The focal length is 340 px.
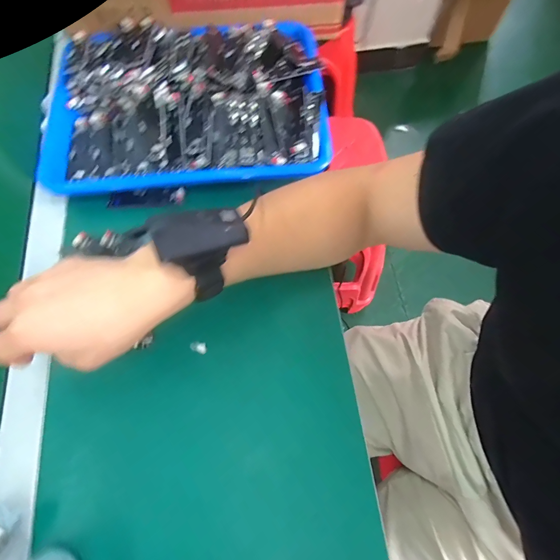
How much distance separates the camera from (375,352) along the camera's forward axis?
477mm

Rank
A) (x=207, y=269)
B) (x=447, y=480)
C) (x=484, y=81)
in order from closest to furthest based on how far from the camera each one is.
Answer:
1. (x=207, y=269)
2. (x=447, y=480)
3. (x=484, y=81)

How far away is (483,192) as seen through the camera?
23.1cm

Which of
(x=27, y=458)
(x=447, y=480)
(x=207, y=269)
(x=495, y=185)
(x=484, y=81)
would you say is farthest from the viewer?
(x=484, y=81)

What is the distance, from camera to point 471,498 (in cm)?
38.8

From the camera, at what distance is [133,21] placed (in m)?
0.45

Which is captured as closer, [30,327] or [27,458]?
[30,327]

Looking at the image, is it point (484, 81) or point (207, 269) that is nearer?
point (207, 269)

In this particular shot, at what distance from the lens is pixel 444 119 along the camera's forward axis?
1.68 metres

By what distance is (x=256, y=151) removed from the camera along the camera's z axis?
38.0 centimetres

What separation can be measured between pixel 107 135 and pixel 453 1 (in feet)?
5.31

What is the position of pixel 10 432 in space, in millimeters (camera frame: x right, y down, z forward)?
(-258, 146, 321)

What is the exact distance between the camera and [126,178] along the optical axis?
0.39 meters

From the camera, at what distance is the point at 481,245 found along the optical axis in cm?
25.1

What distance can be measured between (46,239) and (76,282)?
202 mm

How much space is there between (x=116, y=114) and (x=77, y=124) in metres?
0.06

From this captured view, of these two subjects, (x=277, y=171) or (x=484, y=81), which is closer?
(x=277, y=171)

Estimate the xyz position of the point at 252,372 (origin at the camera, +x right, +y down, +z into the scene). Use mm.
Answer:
(-29, 99, 360)

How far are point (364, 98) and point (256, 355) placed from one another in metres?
1.57

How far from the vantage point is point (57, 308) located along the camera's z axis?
0.24 m

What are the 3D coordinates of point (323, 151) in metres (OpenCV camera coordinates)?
(0.050, -0.148, 0.384)

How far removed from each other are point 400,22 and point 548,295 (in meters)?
1.73

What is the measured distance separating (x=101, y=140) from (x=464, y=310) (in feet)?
1.70
